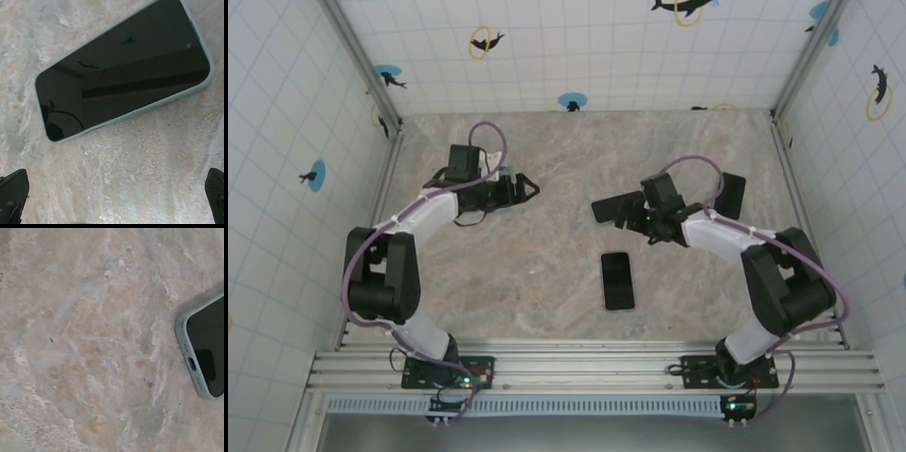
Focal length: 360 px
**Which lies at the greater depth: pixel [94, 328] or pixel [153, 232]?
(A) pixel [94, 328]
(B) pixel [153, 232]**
(B) pixel [153, 232]

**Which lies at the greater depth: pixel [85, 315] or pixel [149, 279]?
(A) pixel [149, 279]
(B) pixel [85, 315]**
(A) pixel [149, 279]

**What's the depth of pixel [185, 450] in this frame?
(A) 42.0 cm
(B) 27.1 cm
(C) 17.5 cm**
(B) 27.1 cm

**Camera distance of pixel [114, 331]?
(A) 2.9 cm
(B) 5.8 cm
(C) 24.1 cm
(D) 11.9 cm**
(C) 24.1 cm

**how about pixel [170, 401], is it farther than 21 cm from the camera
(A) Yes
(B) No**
(A) Yes

